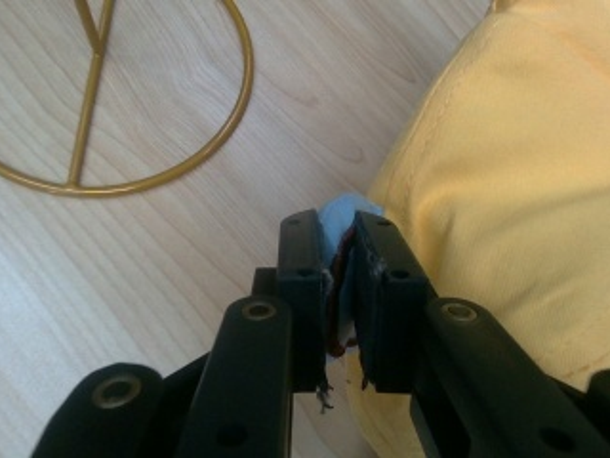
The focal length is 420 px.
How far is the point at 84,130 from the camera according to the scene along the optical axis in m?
0.201

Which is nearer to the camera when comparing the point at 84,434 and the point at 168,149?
the point at 84,434

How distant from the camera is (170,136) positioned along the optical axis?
0.700 feet

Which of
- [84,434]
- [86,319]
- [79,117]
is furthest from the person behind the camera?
[79,117]

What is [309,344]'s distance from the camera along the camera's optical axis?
81mm

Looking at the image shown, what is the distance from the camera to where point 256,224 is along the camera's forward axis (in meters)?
0.211

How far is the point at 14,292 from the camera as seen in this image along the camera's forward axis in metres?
0.179

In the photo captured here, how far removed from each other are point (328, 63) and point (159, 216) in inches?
5.22

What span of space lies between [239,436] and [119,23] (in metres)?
0.241

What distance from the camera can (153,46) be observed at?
224 mm

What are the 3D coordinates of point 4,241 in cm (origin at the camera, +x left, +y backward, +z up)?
(13.7, -18.4, -0.6)

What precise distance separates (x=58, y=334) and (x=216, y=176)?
103mm

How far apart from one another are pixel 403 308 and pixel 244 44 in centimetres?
20.5

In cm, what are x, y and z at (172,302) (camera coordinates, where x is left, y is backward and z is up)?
(6.2, -19.3, -3.5)

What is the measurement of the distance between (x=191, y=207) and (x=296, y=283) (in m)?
0.141

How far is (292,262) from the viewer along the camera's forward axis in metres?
0.084

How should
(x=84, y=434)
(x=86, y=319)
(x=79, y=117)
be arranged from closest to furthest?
(x=84, y=434) < (x=86, y=319) < (x=79, y=117)

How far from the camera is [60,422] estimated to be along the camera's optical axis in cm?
5.1

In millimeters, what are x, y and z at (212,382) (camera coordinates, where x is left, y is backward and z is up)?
(13, -56, -21)

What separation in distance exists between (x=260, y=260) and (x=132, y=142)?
8.9 cm

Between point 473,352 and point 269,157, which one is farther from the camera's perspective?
point 269,157

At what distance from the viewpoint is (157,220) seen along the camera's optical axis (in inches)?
7.92

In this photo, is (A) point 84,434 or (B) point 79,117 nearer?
(A) point 84,434
